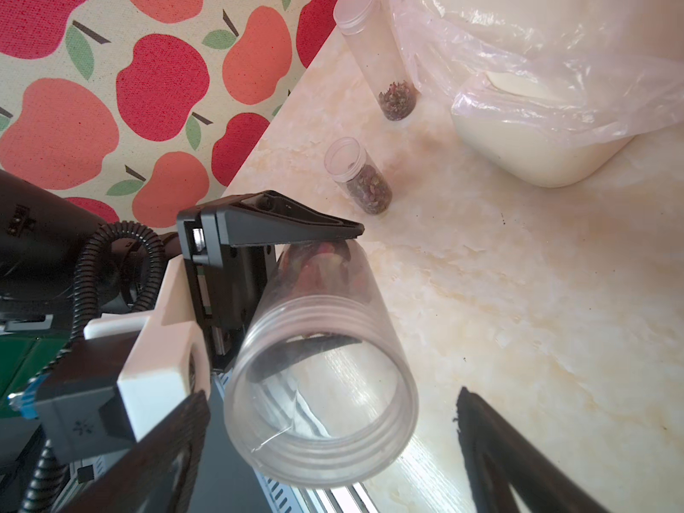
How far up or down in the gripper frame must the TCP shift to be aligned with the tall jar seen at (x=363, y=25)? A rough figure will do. You'd move 16 centimeters up.
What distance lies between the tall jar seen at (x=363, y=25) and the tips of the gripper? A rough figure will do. 39 centimeters from the fingertips.
